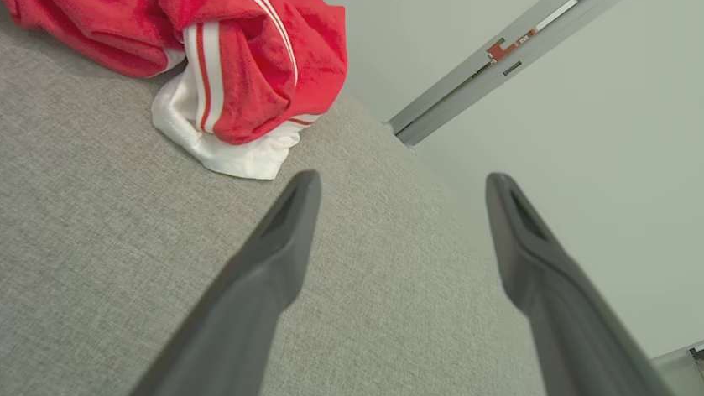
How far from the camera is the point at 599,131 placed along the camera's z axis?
0.723 metres

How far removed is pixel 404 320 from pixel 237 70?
200 mm

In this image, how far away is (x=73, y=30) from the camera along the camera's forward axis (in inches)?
8.11

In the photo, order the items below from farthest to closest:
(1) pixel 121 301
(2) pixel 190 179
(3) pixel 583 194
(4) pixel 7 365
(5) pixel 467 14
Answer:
(3) pixel 583 194 > (5) pixel 467 14 > (2) pixel 190 179 > (1) pixel 121 301 > (4) pixel 7 365

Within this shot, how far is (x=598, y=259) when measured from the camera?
0.921 m

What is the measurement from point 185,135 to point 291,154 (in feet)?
0.280

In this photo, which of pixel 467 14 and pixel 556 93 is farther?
pixel 556 93

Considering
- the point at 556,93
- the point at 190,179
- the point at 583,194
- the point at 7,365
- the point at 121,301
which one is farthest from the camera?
the point at 583,194

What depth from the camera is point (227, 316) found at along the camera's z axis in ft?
0.226

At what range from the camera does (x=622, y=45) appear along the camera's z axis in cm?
62.3

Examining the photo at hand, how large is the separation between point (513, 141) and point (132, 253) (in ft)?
2.371

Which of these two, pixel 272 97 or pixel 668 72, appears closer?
pixel 272 97

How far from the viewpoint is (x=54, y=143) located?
0.194m

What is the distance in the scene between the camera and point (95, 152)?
205mm

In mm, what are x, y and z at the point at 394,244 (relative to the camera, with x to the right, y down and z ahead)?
(38, 37, 337)

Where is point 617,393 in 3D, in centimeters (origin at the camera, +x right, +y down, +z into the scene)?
(3.7, 2.7, 5.5)

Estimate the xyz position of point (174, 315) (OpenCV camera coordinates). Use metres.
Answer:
(-0.078, 0.052, 0.196)

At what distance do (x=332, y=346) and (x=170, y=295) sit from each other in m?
0.095

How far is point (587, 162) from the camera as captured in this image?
76.7 centimetres

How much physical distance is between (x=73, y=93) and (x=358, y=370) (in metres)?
0.213

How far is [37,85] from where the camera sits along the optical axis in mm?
201

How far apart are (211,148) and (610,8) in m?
0.672

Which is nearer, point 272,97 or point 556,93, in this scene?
point 272,97
